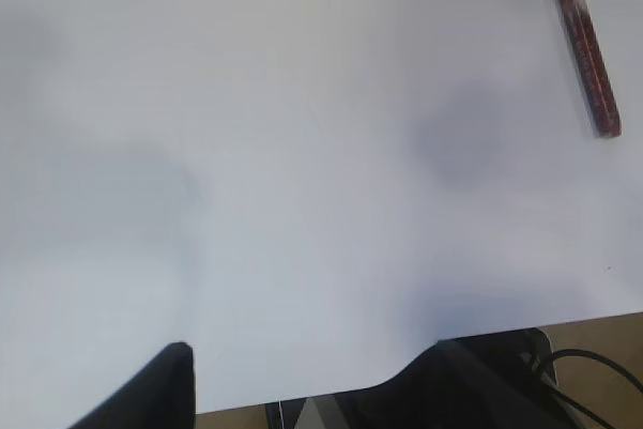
Measured left/right from the fingertips, the red glue pen seen at (588, 64) sits 19.1 cm right.
From the lens, the red glue pen seen at (588, 64) is about 35.9 cm away.
In the camera picture, the jaws need to travel toward the red glue pen seen at (588, 64) by going up.
